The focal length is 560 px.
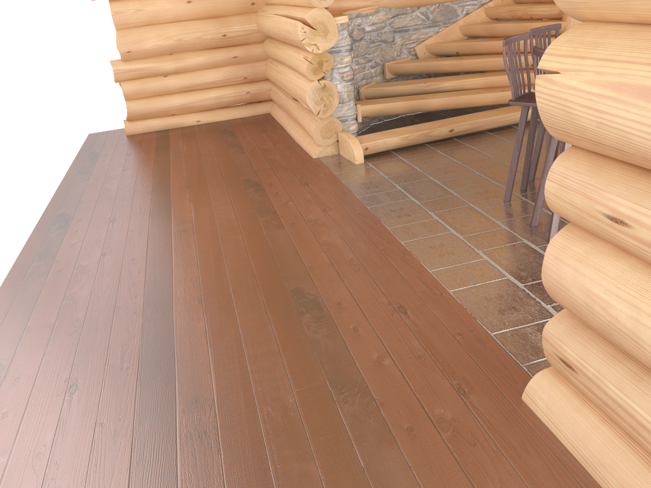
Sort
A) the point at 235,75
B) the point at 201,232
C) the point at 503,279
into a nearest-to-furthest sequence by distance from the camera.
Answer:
the point at 503,279 < the point at 201,232 < the point at 235,75

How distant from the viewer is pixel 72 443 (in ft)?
8.89

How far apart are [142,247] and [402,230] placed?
2193 millimetres

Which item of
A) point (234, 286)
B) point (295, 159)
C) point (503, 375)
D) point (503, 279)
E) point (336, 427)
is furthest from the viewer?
point (295, 159)

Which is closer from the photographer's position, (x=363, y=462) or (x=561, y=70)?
(x=561, y=70)

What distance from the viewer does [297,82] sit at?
268 inches

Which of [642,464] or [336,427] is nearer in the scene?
[642,464]

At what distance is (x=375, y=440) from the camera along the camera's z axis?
251 centimetres

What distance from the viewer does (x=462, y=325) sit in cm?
324

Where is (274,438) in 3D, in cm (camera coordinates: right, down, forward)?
(-24, 90, 259)

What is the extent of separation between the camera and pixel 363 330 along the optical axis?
3.30m

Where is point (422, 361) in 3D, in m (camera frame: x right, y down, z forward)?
(0.51, 0.62, 2.99)

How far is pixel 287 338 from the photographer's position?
10.9ft

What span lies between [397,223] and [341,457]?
2515 mm

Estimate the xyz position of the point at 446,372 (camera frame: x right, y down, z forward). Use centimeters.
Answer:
(62, 66, 288)

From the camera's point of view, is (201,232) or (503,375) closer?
(503,375)

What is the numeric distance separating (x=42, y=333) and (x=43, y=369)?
17.7 inches

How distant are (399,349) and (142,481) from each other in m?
1.44

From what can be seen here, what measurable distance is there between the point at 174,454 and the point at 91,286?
80.9 inches

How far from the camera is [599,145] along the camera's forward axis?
196 cm

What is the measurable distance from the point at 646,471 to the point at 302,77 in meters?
5.61

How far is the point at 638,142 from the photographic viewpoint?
1713 mm

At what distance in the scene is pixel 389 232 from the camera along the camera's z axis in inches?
177
